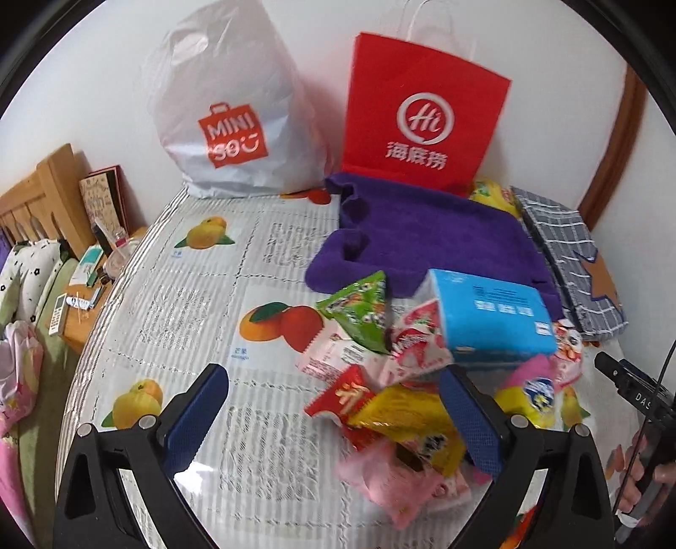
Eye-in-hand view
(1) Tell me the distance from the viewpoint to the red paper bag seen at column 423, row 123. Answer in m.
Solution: 0.305
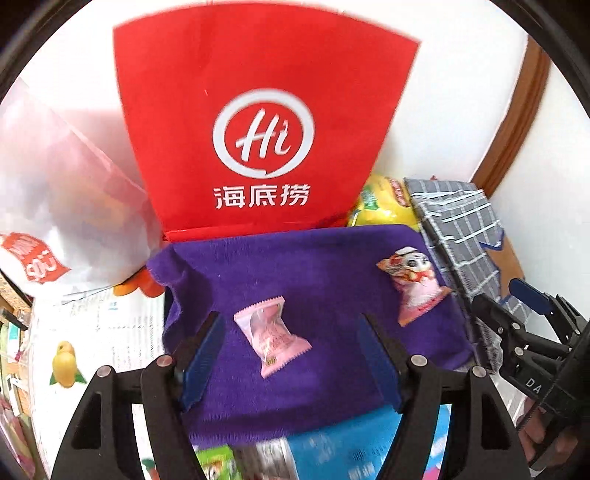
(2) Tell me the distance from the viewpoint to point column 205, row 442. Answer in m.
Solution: 0.128
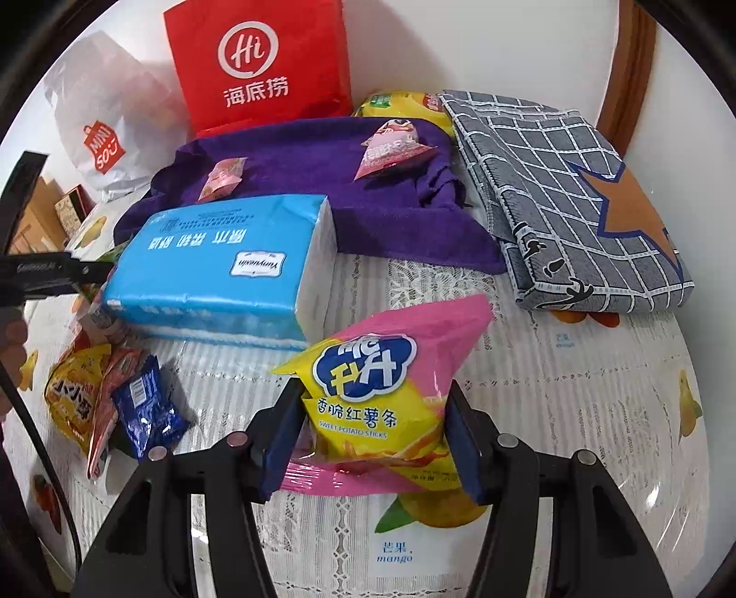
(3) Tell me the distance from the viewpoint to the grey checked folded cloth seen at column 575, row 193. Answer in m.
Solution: 0.229
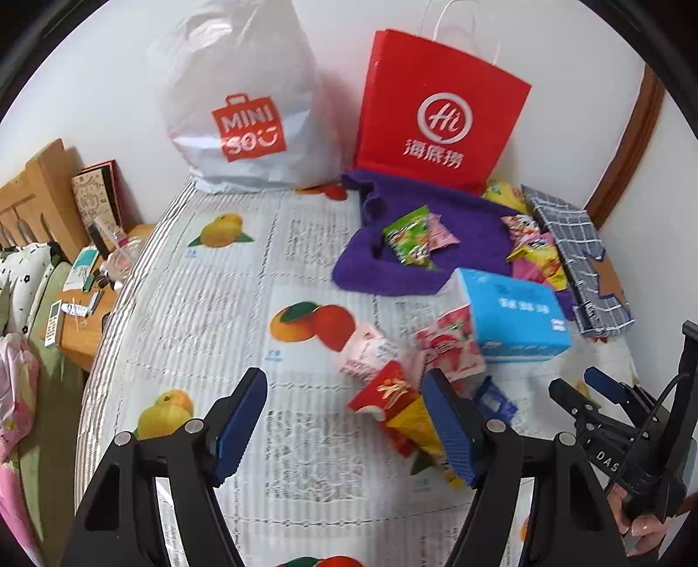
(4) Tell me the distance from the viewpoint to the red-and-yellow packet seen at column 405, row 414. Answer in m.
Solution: 0.179
